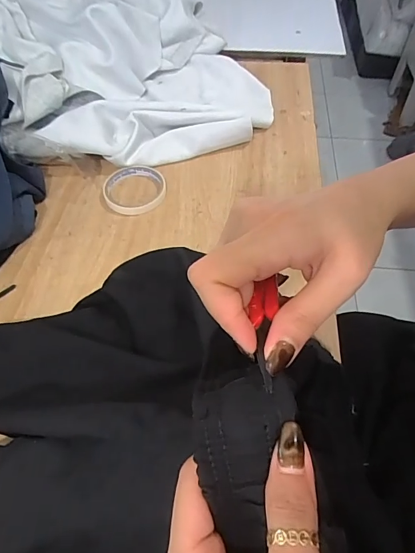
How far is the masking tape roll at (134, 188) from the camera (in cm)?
55.5
